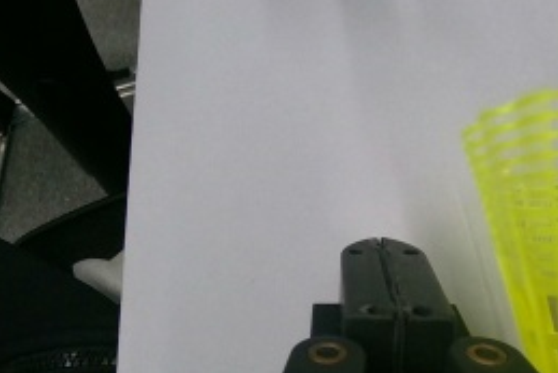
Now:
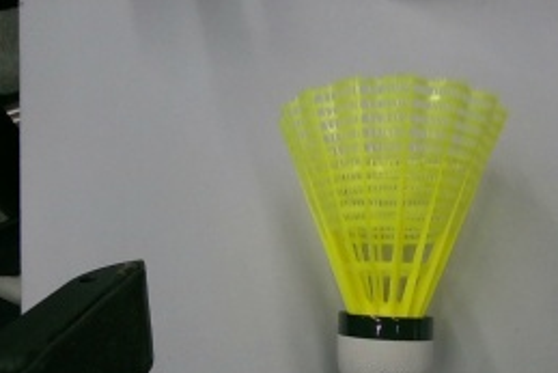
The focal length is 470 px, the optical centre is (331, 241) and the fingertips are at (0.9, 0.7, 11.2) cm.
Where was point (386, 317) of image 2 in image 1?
out of view
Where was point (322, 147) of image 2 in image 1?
[543, 177]
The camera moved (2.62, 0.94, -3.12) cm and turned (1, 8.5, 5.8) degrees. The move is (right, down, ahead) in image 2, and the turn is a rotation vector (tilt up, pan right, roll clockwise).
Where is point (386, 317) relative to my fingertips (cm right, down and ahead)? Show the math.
In image 1: out of view, so can't triangulate
Depth by eye ≈ 12.3 cm
Right of the camera = (x - centre x) × depth / focal length = (386 - 331) × 12.3 / 470 = 1.4 cm
Down from the camera = (y - centre y) × depth / focal length = (317 - 241) × 12.3 / 470 = 2.0 cm
From the fingertips = (right, down, depth) - fingertips = (1.4, 2.0, 12.3) - (0.9, 0.7, 11.2) = (0.5, 1.3, 1.1) cm
Between the fingers? maybe
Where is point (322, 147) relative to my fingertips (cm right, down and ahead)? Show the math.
In image 1: (543, 177)
Lens distortion: small
Without the rotation = (543, 177) rotated by (-1, -8.5, -5.8) degrees = (457, 172)
Shift in x = 457 - 322 = 135 px
Pixels from centre = 457 - 331 = 126 px
Depth = (focal length × move right - pixels from centre × move ahead) / shift = (470 × 2.62 - 126 × (-3.12)) / 135 = (1231.4 - (-393.12)) / 135 = 1624.52 / 135 = 12.0 cm
Right of the camera = (x - centre x) × depth / focal length = (322 - 331) × 12.0 / 470 = -0.2 cm
Down from the camera = (y - centre y) × depth / focal length = (147 - 241) × 12.0 / 470 = -2.4 cm
From the fingertips = (right, down, depth) - fingertips = (-0.2, -2.4, 12.0) - (0.9, 0.7, 11.2) = (-1.1, -3.1, 0.8) cm
Between the fingers? no
